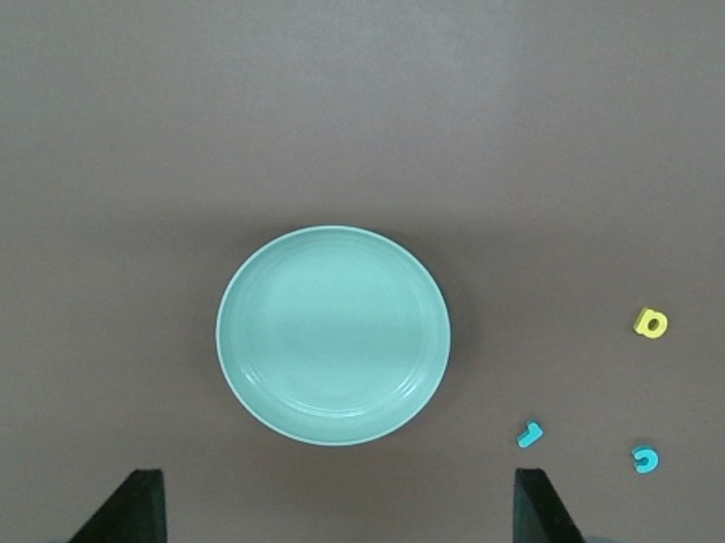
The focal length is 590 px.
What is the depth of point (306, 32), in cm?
46.8
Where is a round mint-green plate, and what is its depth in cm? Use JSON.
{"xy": [331, 316], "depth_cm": 51.9}
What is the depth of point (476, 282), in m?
0.518
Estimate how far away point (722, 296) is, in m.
0.524
